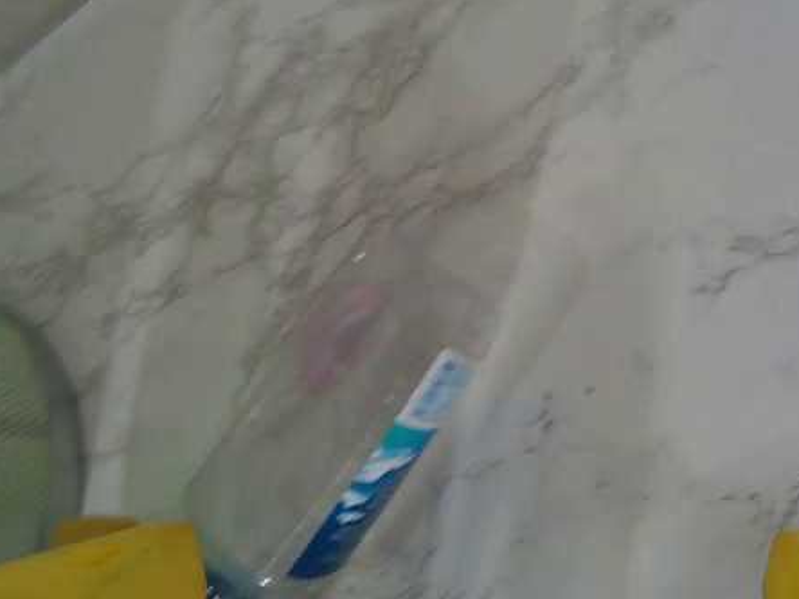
State whether the bottle at 375,366 appears left or right of the gripper.
(a) left
(b) right
(a) left
Along the approach direction, how far must the gripper still advance to reach the bottle at 375,366?
(a) 0.056 meters
(b) 0.169 meters
(c) 0.295 meters
(d) 0.097 meters
(b) 0.169 meters
